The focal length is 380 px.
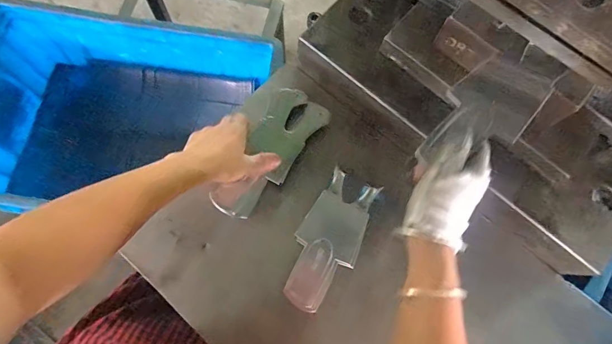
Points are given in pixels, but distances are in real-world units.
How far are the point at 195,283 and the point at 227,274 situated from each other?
0.136 feet

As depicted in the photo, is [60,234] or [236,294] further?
[236,294]

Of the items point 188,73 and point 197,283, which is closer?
point 197,283

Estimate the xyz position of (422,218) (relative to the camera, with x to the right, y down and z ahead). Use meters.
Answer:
(0.099, 0.039, 0.327)

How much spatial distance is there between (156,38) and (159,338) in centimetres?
43.6

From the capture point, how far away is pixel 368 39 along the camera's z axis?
49.2 cm

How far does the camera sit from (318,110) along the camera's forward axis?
0.53 meters

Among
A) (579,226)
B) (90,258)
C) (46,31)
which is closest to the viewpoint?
(90,258)

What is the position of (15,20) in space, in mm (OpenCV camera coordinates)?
(-458, -239, 575)

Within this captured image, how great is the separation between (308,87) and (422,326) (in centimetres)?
34.2

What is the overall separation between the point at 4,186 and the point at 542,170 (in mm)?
808

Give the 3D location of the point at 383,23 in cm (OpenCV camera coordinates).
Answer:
(10.2, -19.8, 49.6)

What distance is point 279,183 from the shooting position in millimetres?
498

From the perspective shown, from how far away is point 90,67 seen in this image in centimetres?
68.4

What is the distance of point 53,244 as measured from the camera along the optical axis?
30.4 centimetres

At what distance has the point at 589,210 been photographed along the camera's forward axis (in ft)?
1.46

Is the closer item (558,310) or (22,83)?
(558,310)

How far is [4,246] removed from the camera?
0.911 ft

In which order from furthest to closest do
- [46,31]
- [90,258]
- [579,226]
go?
[46,31] → [579,226] → [90,258]

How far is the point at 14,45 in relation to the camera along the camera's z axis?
59.1 cm

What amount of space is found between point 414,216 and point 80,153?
589 mm

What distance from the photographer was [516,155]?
0.46 m

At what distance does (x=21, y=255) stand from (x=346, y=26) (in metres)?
0.42
